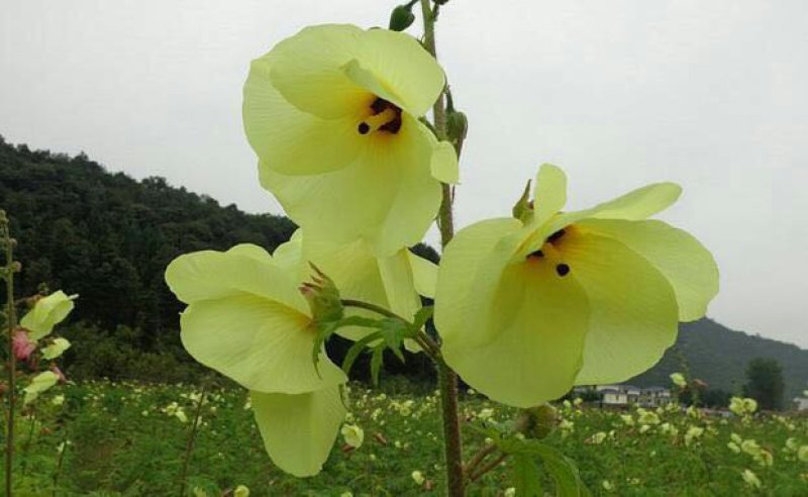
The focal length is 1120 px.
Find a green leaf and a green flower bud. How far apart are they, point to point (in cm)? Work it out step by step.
Green leaf: at (321, 340), depth ≈ 52.6 cm
Green flower bud: at (322, 297), depth ≈ 54.3 cm
Difference in the image plane ≈ 2.0 cm
Depth difference = 54.3 − 52.6 = 1.7 cm
Straight-line distance = √(difference in the image plane² + depth difference²) = √(2.0² + 1.7²) = 2.6 cm
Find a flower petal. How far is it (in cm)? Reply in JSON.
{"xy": [368, 193], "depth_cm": 54.3}
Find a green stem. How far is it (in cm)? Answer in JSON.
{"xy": [418, 338], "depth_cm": 53.2}
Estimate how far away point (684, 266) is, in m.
0.498
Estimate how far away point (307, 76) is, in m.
0.517
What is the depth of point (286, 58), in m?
0.511
